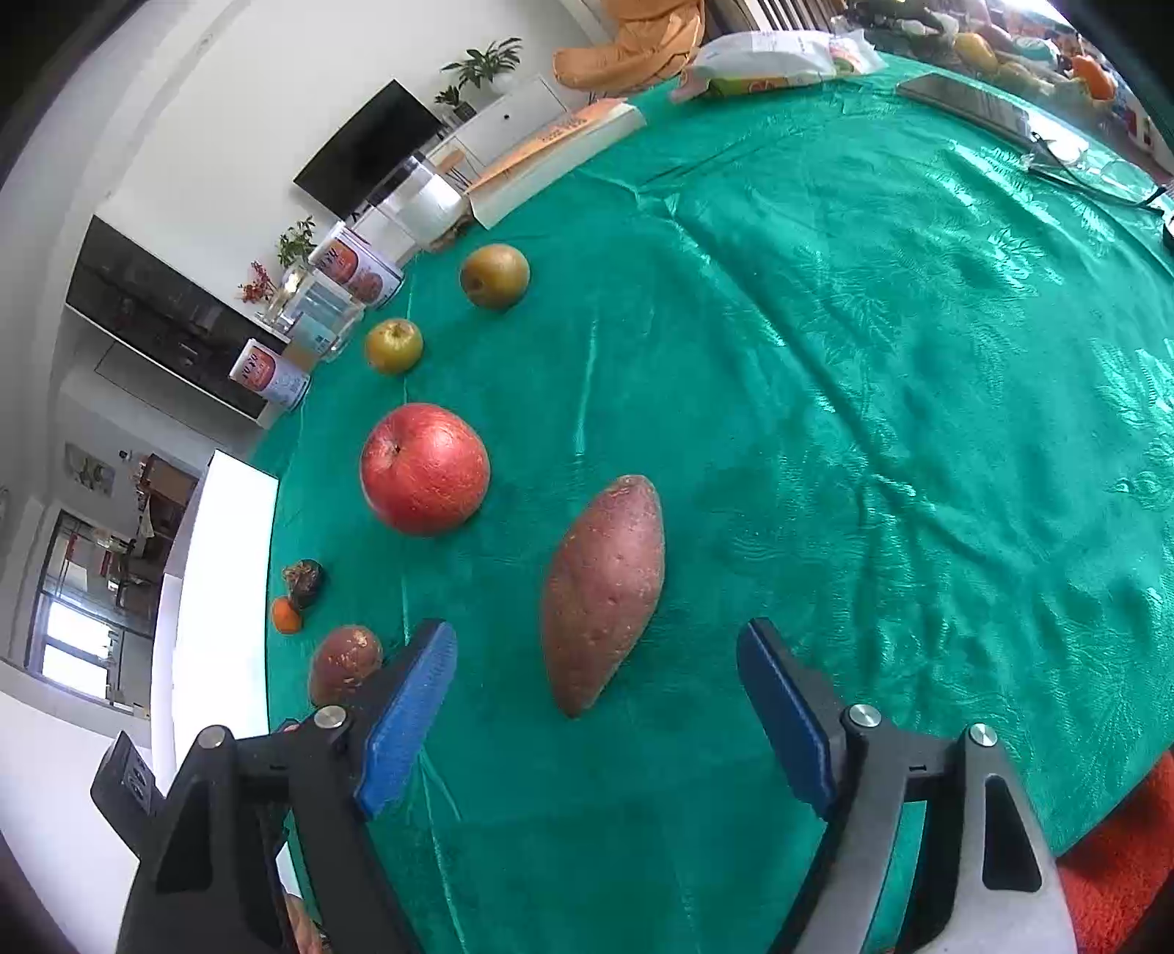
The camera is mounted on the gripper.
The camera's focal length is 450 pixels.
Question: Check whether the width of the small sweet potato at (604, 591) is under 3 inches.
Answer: yes

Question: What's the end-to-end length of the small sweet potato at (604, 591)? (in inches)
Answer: 3.1 inches

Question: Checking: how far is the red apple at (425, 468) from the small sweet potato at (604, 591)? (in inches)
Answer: 4.2 inches

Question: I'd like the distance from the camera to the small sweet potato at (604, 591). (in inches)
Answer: 5.5 inches

